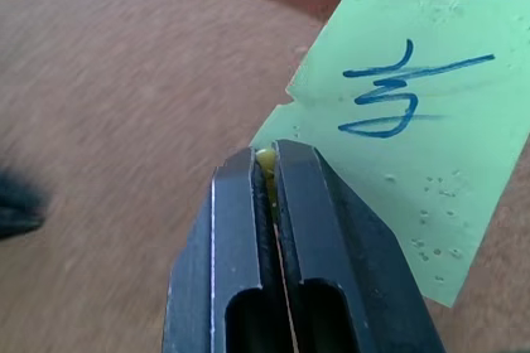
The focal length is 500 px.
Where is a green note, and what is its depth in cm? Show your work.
Pixel: (419, 88)
Endpoints: (302, 62), (517, 157)
Span in the image = √((517 - 302)² + (157 - 62)²) = 235 px
Physical span ≈ 5.7 cm
Depth = focal length × physical span / span in the image = 500 × 5.7 / 235 = 12.1 cm
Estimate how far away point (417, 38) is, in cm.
12.3
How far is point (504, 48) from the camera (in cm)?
11.4
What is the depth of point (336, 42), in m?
0.134
